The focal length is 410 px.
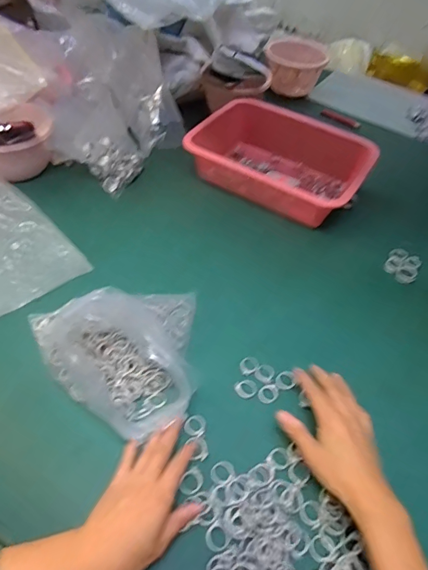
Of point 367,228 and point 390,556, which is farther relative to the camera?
point 367,228

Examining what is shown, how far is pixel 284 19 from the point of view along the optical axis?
6.497ft

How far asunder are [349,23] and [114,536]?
2.179 m

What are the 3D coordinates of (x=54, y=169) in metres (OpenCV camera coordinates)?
(-0.291, -0.212, 0.758)

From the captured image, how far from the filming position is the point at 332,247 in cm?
69.2

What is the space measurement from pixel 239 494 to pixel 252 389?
121mm

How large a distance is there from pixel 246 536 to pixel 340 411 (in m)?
0.152

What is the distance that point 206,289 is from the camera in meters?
0.634

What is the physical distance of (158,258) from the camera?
66.3cm

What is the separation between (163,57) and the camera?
87.5cm

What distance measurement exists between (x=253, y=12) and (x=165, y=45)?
0.270 meters

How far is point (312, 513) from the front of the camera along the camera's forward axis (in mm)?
416

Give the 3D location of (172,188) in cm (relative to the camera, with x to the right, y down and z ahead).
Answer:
(-7.4, -17.3, 74.3)

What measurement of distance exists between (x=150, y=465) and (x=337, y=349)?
12.45 inches

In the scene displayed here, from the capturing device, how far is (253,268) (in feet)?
2.146

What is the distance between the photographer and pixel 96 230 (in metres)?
0.687

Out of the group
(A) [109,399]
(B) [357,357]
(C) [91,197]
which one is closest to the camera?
(A) [109,399]

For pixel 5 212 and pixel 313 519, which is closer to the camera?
pixel 313 519

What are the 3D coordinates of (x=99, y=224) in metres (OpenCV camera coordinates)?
(-0.192, -0.102, 0.696)

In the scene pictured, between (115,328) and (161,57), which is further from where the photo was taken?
(161,57)

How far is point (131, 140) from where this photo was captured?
0.822m

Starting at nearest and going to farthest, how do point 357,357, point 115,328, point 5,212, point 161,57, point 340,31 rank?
point 115,328
point 357,357
point 5,212
point 161,57
point 340,31

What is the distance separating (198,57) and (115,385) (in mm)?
747
